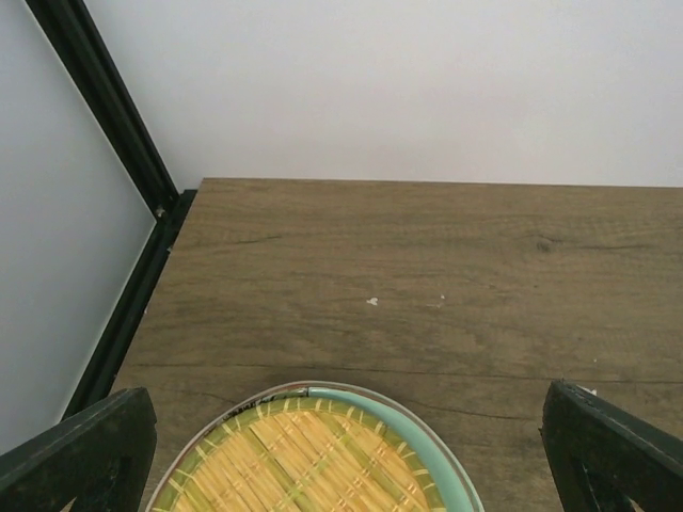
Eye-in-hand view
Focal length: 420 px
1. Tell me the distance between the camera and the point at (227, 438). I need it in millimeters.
272 millimeters.
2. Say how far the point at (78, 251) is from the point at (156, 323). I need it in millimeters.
107 millimeters.
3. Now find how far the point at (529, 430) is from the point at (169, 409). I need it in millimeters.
277 millimeters.
